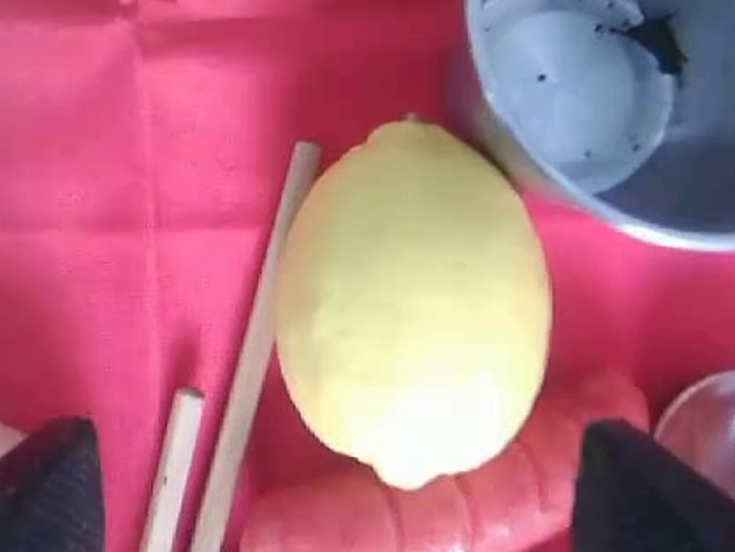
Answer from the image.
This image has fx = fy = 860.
The direct distance between the yellow lemon located at [414, 301] and the steel cup located at [691, 48] works out to 9.7 cm.
Subtracting the depth of the yellow lemon located at [414, 301] from that of pixel [605, 157] gives 5.2 cm.
The estimated depth of the sausage located at [428, 528] from the camera is 18.4 cm.
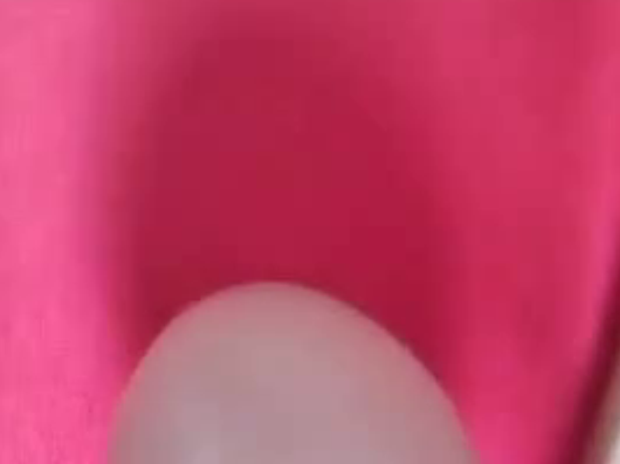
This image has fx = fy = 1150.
The direct distance between pixel [604, 297] and pixel [59, 290] works out to 6.6 cm.
The estimated depth of pixel [71, 434] from the camera is 14.2 cm.
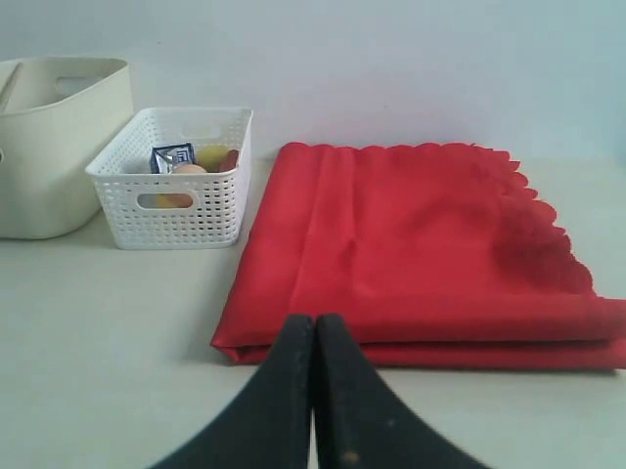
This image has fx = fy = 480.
The direct distance between pixel [290, 154] and the red cloth located at [421, 243] works out to 25.5 cm.
The estimated depth of pixel [352, 116] from the camera is 67.7 cm.
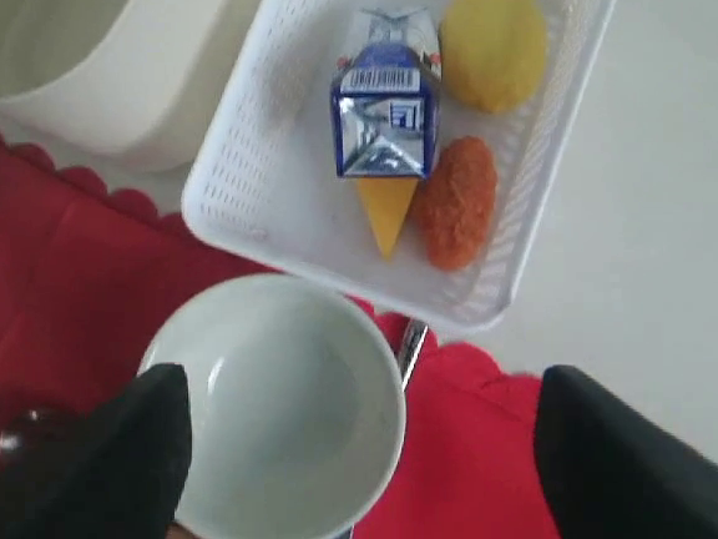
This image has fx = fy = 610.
The direct distance between pixel [64, 236] and the carton located at [385, 112] works out to 20.6 cm.
The estimated depth of the carton located at [385, 112] from the camera is 26.7 cm.
